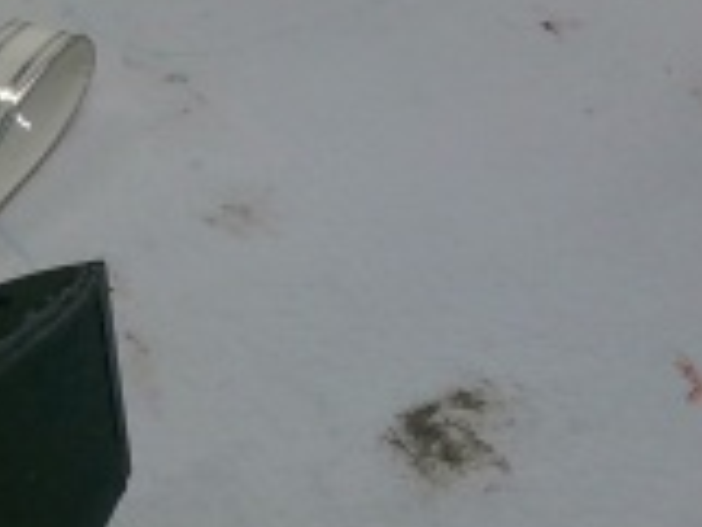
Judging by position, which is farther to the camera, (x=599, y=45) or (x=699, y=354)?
(x=599, y=45)

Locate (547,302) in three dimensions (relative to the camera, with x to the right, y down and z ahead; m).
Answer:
(0.044, 0.009, 0.207)

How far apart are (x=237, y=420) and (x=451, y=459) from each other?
0.041 metres

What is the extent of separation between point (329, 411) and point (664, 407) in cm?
6.8

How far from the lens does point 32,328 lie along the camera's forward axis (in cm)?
8.3

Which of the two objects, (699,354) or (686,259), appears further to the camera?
(686,259)

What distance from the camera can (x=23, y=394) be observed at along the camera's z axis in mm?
80

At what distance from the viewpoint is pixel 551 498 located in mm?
172

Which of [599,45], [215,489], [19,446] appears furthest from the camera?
[599,45]

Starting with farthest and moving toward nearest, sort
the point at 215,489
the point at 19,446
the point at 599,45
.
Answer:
the point at 599,45 > the point at 215,489 > the point at 19,446

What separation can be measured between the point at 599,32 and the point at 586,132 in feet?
0.178

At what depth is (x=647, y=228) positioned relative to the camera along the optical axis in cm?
22.7

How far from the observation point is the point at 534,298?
0.208 metres

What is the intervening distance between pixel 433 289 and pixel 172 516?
7.3 centimetres

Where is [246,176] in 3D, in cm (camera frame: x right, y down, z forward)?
(-2.4, -2.1, 23.0)

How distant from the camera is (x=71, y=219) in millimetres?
217

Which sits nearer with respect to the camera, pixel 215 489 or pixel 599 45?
pixel 215 489

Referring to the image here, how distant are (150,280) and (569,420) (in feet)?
0.300

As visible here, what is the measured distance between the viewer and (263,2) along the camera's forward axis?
28.6 centimetres

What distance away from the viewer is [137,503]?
16.9cm

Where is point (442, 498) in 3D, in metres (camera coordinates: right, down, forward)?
(0.017, 0.043, 0.172)

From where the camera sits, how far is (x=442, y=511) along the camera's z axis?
0.170 meters

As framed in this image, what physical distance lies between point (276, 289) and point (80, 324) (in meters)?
0.116
